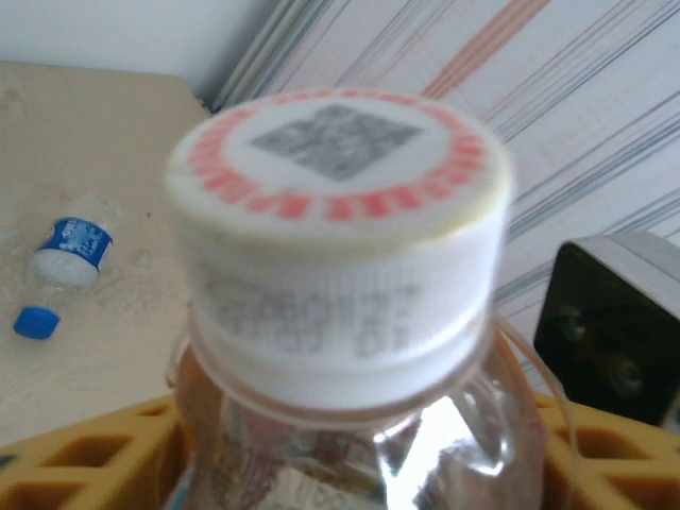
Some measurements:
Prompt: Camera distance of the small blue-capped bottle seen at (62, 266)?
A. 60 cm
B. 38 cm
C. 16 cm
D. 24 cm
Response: B. 38 cm

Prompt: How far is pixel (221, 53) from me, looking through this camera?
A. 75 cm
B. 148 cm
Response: A. 75 cm

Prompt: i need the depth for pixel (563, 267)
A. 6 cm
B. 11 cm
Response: B. 11 cm

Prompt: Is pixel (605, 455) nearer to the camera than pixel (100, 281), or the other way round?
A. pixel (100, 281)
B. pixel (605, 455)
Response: B. pixel (605, 455)

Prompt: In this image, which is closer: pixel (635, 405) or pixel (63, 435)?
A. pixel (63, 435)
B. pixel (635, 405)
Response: A. pixel (63, 435)

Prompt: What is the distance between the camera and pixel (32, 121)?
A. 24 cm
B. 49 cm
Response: B. 49 cm

